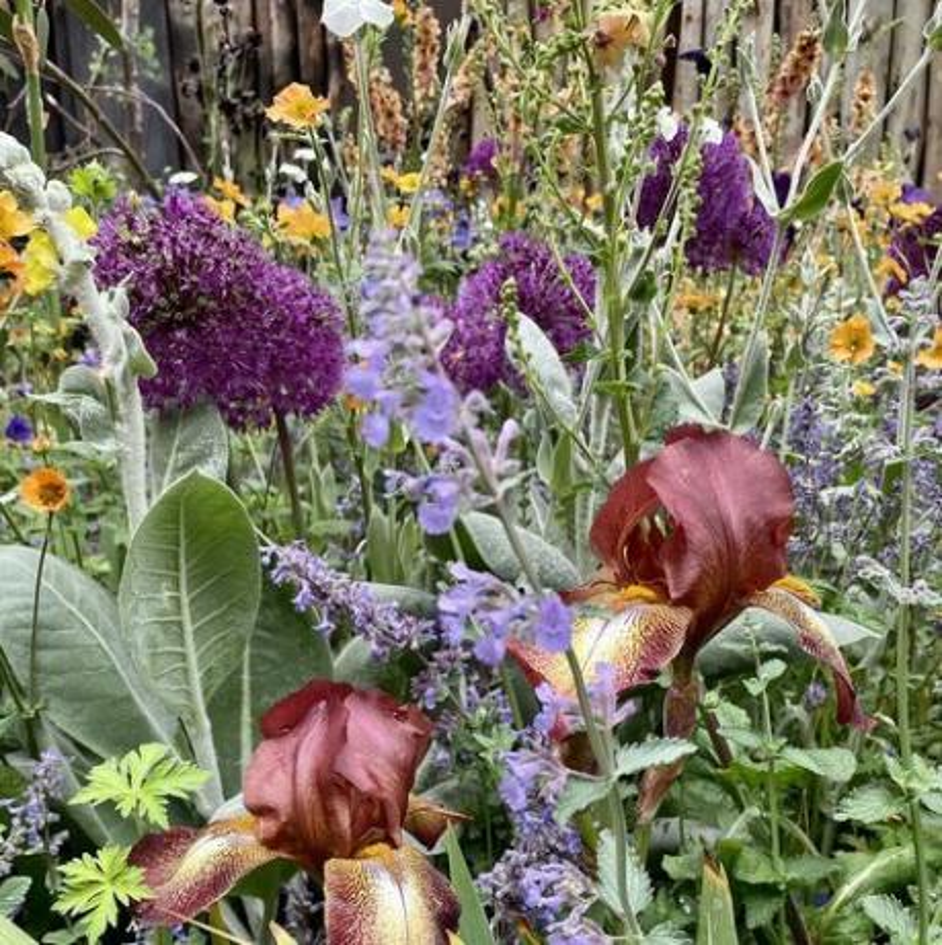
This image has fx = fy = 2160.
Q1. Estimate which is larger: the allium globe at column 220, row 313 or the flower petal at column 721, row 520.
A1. the allium globe

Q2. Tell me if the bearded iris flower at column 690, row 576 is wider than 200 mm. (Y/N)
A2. N

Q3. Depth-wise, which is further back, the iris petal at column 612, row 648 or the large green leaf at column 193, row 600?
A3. the large green leaf

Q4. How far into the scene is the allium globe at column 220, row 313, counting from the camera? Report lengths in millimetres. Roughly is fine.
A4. about 1047 mm

